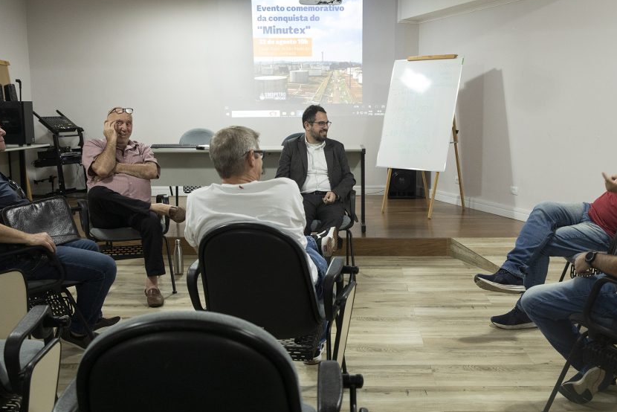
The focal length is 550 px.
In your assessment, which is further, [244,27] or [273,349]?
[244,27]

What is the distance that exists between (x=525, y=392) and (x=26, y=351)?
1972 mm

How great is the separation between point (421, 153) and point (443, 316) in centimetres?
266

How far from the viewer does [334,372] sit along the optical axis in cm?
120

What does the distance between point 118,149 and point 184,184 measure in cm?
158

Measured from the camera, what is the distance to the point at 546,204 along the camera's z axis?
3029 millimetres

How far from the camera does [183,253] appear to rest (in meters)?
4.99

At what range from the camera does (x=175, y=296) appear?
3.82 metres

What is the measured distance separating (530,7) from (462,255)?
2.65 metres

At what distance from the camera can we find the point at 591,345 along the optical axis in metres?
2.01

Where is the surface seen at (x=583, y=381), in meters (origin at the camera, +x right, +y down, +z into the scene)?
(1.12, 0.71, 2.21)

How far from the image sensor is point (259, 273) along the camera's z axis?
189 centimetres

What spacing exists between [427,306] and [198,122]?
476 centimetres

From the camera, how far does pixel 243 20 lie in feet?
23.1

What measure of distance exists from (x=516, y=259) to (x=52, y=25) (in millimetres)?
6680

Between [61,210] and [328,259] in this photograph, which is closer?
[61,210]

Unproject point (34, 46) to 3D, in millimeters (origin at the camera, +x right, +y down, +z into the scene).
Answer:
(-3576, -2085, 7267)

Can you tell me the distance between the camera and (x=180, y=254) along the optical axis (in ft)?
14.1

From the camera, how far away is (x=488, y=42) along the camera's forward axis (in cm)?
588

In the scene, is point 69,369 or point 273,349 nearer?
point 273,349

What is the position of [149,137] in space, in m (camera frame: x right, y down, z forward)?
(-2.12, -0.91, 7.38)

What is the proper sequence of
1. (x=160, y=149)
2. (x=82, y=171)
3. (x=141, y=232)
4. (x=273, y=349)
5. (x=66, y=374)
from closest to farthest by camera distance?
(x=273, y=349)
(x=66, y=374)
(x=141, y=232)
(x=160, y=149)
(x=82, y=171)

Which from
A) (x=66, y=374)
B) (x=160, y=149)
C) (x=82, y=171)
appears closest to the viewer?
(x=66, y=374)
